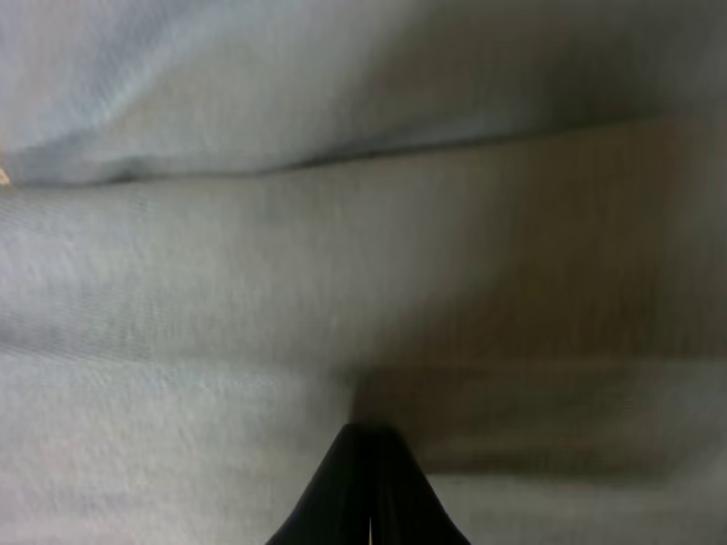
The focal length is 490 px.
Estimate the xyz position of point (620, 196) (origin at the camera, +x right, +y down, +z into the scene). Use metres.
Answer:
(0.040, -0.012, 0.075)

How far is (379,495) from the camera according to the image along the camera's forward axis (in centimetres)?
6.7

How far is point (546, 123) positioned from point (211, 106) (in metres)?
0.06

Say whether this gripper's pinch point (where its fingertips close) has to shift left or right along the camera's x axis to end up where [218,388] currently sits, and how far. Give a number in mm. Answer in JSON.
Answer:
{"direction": "left", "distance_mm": 30}

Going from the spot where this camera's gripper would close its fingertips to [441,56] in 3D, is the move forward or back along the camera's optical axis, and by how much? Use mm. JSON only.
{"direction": "back", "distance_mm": 19}

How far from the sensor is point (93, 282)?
0.10 m

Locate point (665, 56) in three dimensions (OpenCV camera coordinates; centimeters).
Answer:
(4.3, -3.1, 6.9)

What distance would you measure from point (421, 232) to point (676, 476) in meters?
0.06

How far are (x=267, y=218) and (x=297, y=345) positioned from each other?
0.080ft

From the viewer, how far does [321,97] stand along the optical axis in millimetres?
82

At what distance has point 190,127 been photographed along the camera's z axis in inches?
3.53

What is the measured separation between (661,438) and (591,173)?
48 mm

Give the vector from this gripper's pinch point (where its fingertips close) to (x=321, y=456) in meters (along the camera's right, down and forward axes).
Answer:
(-0.009, 0.003, 0.004)

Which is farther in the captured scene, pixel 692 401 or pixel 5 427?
pixel 5 427

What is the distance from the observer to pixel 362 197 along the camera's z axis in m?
0.08

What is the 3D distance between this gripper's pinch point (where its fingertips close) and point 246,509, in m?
0.03

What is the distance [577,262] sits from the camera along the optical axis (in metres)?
0.08

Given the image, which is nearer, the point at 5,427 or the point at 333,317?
the point at 333,317

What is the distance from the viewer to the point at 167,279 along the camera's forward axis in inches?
3.72

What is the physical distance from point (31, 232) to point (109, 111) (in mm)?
31

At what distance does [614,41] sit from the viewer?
70 mm

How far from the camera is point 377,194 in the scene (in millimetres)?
83

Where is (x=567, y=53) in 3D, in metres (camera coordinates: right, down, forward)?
(0.030, -0.032, 0.072)

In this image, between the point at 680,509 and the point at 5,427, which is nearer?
the point at 680,509

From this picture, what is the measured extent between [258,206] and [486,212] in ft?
0.13
